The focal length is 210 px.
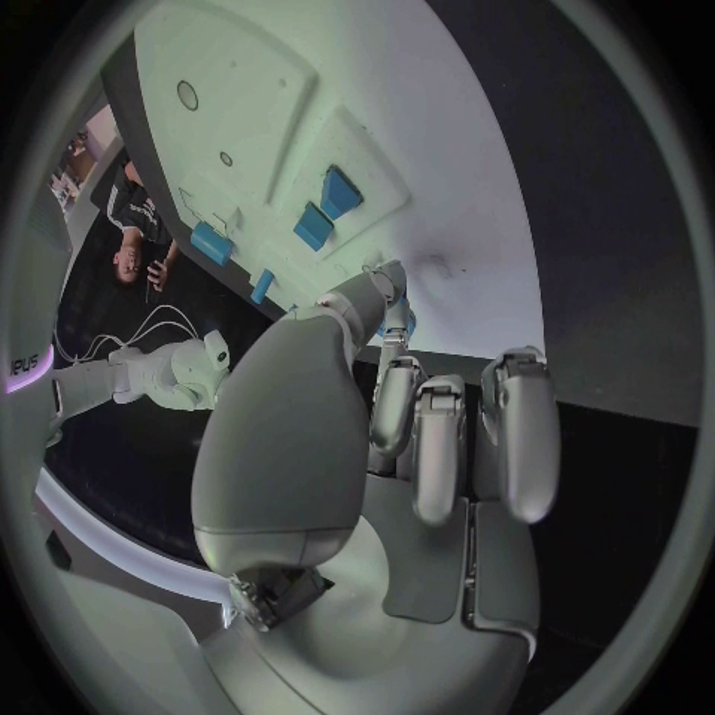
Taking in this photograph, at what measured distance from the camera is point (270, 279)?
0.796 feet

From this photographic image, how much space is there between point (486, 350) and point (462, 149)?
0.511 feet

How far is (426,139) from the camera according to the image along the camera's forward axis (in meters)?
0.067

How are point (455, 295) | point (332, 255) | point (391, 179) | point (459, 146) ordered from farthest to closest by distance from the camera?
point (332, 255) > point (455, 295) > point (391, 179) > point (459, 146)

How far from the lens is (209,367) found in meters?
0.294

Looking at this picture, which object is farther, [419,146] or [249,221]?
[249,221]

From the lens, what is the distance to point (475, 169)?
6.7 cm

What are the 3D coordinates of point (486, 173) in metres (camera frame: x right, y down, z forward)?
(0.057, -0.067, 0.066)

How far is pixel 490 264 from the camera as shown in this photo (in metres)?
0.102

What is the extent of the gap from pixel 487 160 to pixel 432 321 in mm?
131

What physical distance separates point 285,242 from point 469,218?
0.176 m

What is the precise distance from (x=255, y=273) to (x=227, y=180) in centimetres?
15.2

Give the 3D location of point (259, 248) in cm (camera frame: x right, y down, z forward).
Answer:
(-12.5, -11.0, 22.1)

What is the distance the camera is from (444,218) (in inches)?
3.79

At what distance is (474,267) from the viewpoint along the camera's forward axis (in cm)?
11.1

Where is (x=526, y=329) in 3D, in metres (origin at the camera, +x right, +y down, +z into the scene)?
(0.128, -0.017, 0.122)

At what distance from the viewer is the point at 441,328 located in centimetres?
18.8

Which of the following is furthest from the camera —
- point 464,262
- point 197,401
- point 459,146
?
point 197,401

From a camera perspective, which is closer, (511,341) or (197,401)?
(511,341)

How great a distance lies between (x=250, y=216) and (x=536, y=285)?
255 millimetres

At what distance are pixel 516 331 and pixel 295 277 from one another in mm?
243

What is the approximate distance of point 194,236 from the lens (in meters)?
0.213
